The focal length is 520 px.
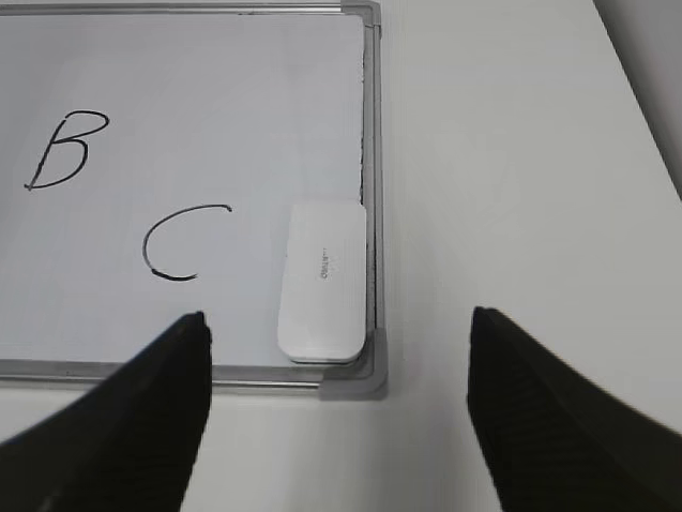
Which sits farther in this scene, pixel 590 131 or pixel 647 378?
pixel 590 131

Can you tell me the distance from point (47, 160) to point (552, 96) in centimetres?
49.4

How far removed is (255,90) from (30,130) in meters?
0.22

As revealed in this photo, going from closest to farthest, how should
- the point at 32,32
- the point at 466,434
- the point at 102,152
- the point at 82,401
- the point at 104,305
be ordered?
the point at 82,401, the point at 466,434, the point at 104,305, the point at 102,152, the point at 32,32

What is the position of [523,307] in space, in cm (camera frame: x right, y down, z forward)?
(13.9, 4.0, 40.5)

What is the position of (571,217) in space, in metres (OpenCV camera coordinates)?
(0.196, -0.032, 0.448)

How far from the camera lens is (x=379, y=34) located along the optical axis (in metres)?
0.58

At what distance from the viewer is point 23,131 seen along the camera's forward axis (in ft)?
1.69

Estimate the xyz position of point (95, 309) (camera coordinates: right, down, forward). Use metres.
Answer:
(-0.188, 0.041, 0.409)

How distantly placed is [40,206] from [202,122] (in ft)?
0.54

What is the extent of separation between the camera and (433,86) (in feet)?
1.77

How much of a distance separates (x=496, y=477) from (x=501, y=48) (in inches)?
21.73

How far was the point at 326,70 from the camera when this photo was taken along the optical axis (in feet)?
1.81

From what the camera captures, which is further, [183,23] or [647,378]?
[183,23]

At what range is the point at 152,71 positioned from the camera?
0.56 metres

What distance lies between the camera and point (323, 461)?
0.35m

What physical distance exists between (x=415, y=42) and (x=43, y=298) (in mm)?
446

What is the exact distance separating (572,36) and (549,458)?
60.5 cm

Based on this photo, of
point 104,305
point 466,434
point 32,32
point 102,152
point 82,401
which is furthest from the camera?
point 32,32

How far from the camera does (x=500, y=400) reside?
0.336 feet

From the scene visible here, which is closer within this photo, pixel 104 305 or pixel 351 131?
pixel 104 305

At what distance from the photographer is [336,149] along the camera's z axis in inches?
19.21

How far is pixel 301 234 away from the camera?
422 millimetres
